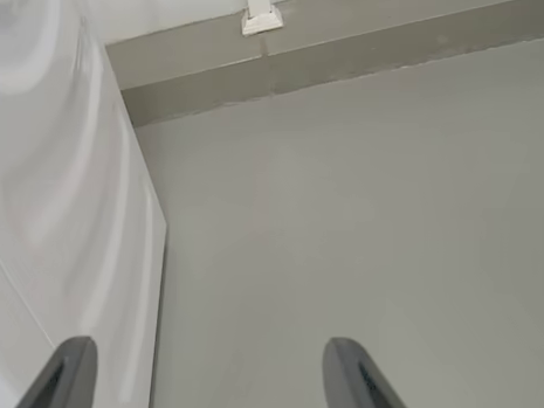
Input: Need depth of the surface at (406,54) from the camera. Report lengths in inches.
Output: 43.4 inches
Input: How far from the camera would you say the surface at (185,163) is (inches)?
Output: 39.2 inches
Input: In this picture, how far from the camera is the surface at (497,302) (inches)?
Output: 24.7 inches
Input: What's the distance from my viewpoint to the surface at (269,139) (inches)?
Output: 39.4 inches
